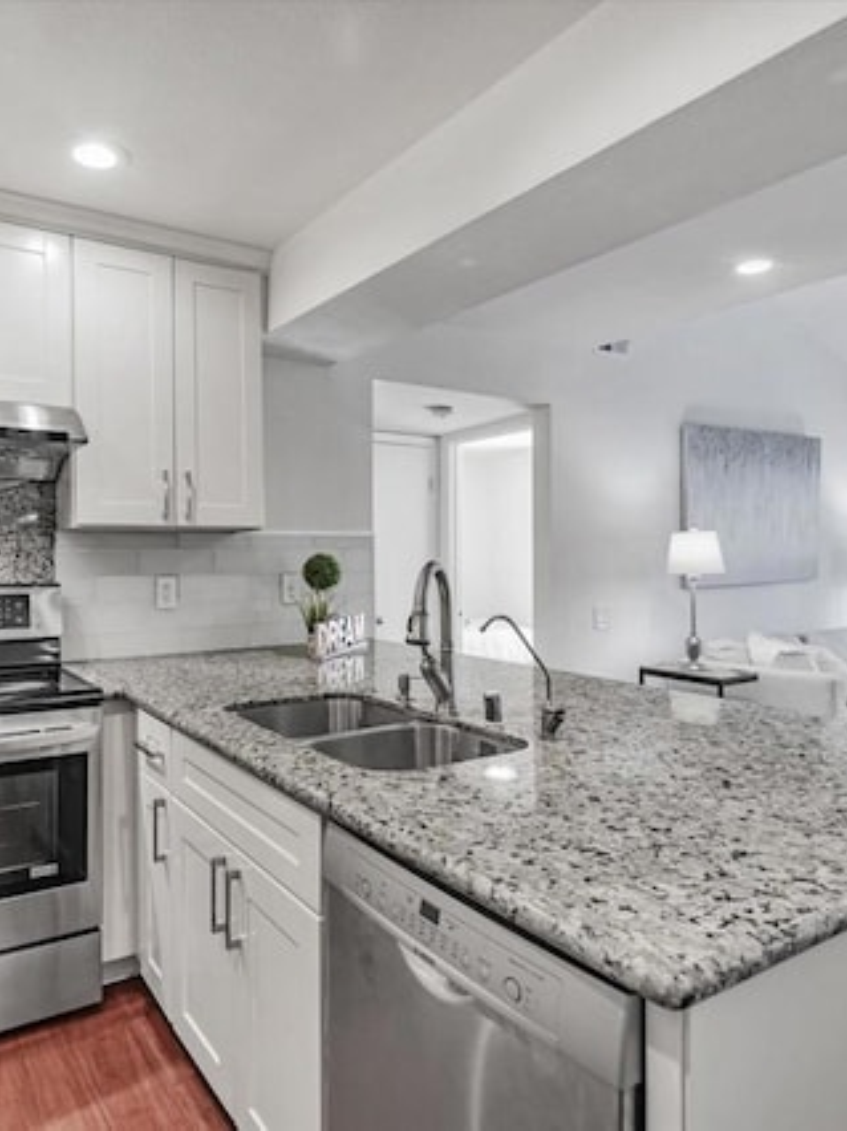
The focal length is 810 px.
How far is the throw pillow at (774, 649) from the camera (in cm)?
460.5
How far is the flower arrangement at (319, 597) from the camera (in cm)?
308.4
